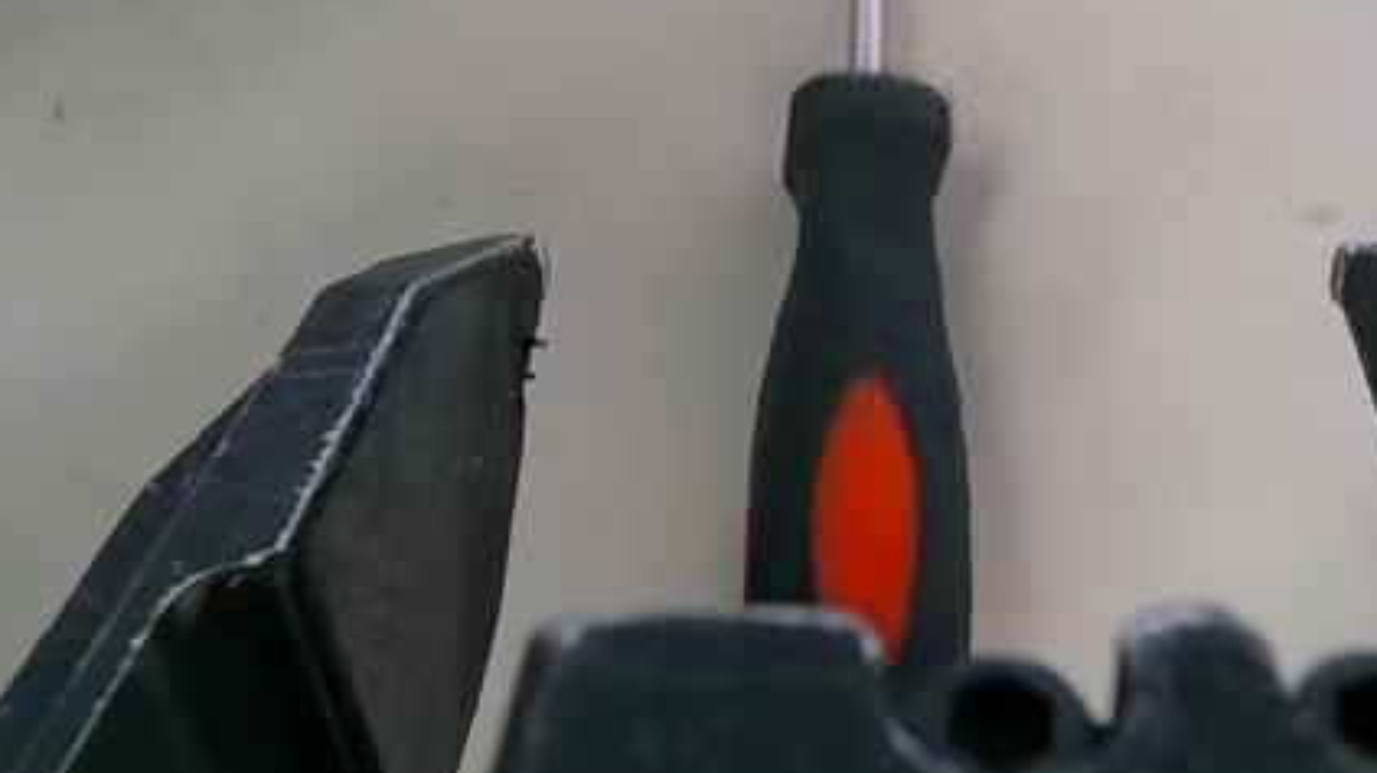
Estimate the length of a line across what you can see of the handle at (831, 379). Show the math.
Physical span ≈ 2.2 cm
Edge pixels: (765, 379), (954, 379)
Span in pixels = 954 - 765 = 189 px
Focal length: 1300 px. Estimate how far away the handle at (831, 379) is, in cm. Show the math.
Distance = focal length * physical span / span in pixels = 1300 * 2.2 / 189 = 15.1 cm
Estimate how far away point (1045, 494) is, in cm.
15.8
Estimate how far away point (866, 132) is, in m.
0.166
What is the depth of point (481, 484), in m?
0.084
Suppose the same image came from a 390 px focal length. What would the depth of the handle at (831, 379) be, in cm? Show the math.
Distance = focal length * physical span / span in pixels = 390 * 2.2 / 189 = 4.5 cm
